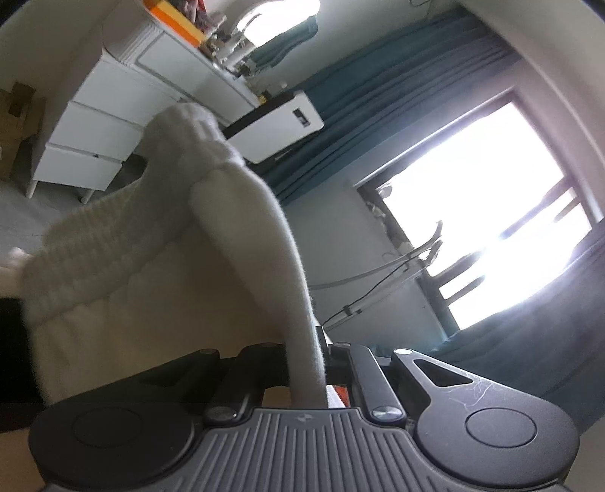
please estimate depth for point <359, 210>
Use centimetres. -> 168cm
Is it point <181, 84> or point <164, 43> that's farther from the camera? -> point <181, 84>
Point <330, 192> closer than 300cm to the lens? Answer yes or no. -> yes
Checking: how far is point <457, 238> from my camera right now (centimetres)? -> 165cm
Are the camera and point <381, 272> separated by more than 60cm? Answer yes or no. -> yes
